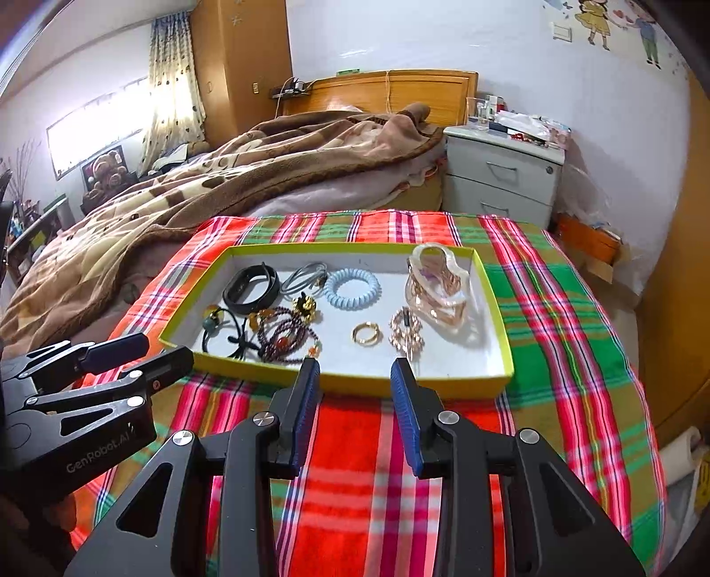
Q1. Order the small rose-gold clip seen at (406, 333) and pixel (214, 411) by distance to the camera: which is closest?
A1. Pixel (214, 411)

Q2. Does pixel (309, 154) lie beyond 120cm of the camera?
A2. No

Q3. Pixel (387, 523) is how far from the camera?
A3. 11.6cm

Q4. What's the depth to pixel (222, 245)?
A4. 34.7cm

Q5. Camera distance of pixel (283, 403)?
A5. 8.8cm

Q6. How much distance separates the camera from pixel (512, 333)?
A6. 21.2cm

